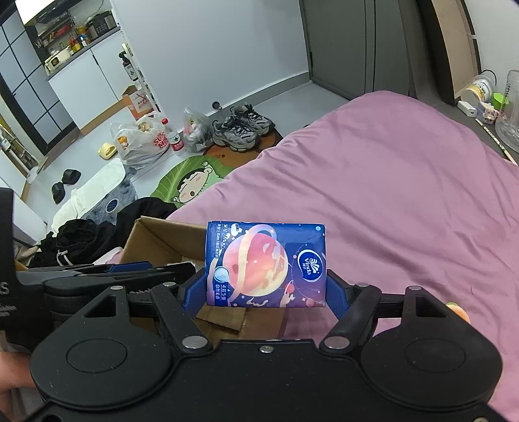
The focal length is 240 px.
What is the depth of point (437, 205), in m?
0.262
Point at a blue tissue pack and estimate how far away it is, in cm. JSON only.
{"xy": [256, 264], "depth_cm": 12.4}
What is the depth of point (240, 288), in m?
0.120
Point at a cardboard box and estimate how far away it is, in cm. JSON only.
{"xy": [161, 242], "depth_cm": 27.1}
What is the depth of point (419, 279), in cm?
22.1
